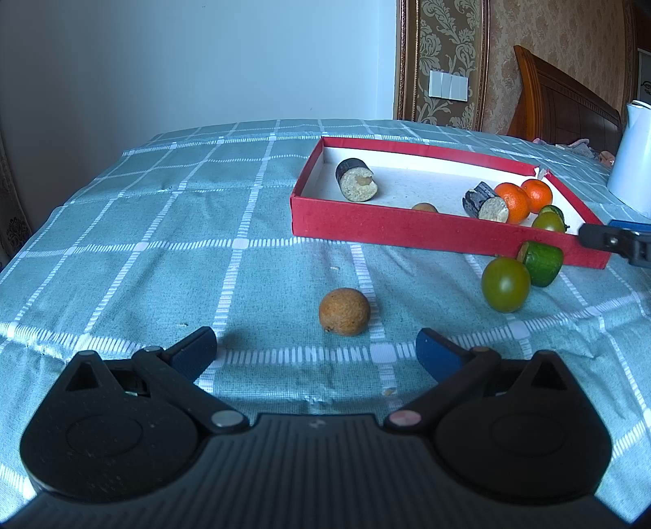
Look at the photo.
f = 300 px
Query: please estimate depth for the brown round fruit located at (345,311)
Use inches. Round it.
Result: 6
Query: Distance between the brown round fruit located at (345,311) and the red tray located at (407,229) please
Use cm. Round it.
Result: 9
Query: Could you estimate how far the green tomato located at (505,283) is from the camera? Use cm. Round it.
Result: 16
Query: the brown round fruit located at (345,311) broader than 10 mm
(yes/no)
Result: yes
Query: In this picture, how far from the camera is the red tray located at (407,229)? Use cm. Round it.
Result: 21
